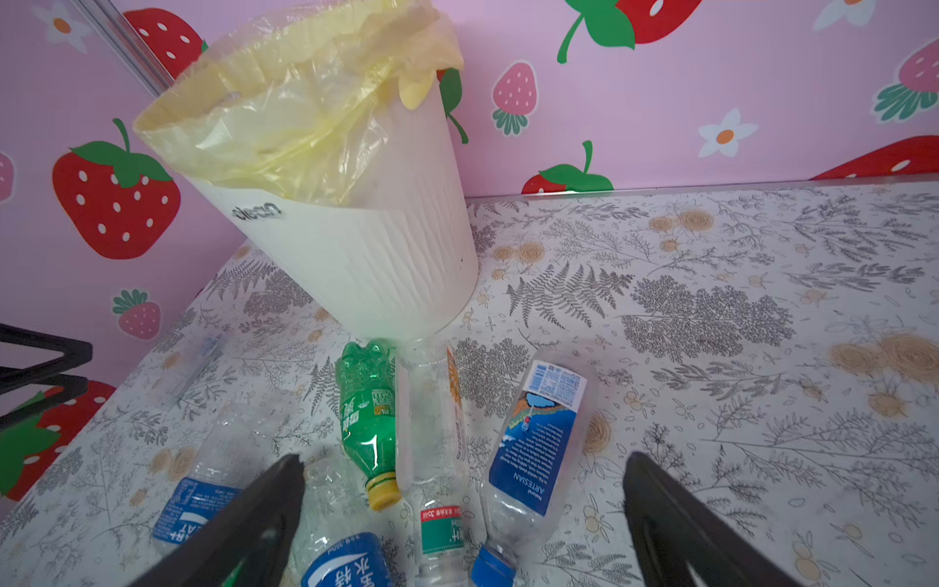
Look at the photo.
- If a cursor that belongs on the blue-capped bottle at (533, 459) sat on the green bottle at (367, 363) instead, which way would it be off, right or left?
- left
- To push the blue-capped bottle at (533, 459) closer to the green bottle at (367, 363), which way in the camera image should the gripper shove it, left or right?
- left
